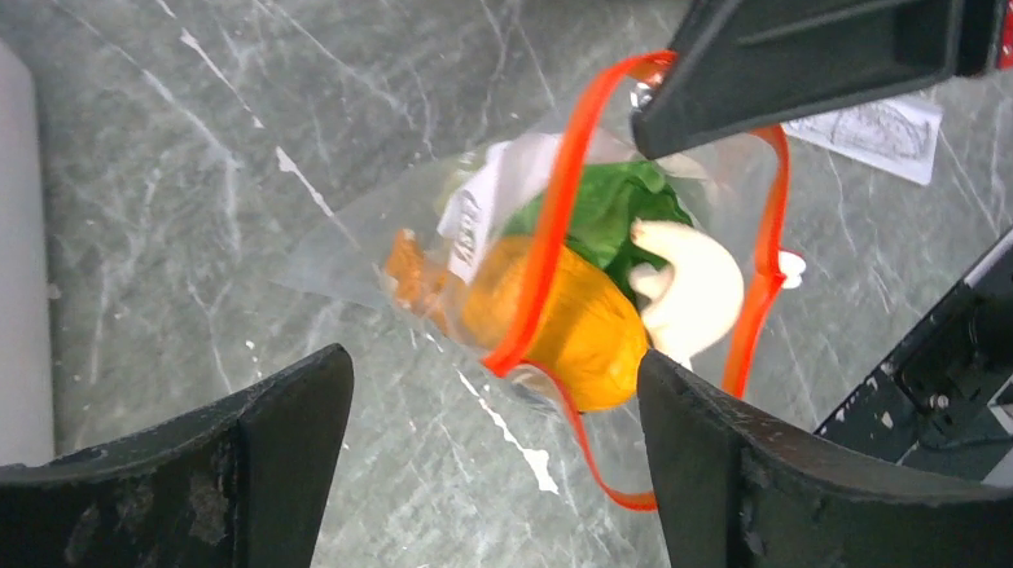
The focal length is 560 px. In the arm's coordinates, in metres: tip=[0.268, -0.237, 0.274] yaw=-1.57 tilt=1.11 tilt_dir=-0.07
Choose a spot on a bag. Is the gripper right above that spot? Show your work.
Bag: pixel (575, 254)
Going straight down, the gripper lands at: (453, 389)
Offset right in the picture ≈ 0.039 m
Offset up in the picture ≈ 0.048 m
Picture right, in the arm's axes = (cos(yaw), sin(yaw)) = (cos(-1.57), sin(-1.57)) = (0.001, -1.000)
Picture up, in the arm's axes = (-sin(yaw), cos(yaw)) = (1.000, 0.001)
Move = offset right × picture right + offset up × picture up = 0.039 × (0.001, -1.000) + 0.048 × (1.000, 0.001) = (0.048, -0.039) m
New position = tip + move = (0.268, -0.237) + (0.048, -0.039) = (0.316, -0.276) m
Distance to move = √(0.048² + (-0.039)²) = 0.062 m
Lined up (within 0.02 m)? 0.062 ≥ 0.02, so no
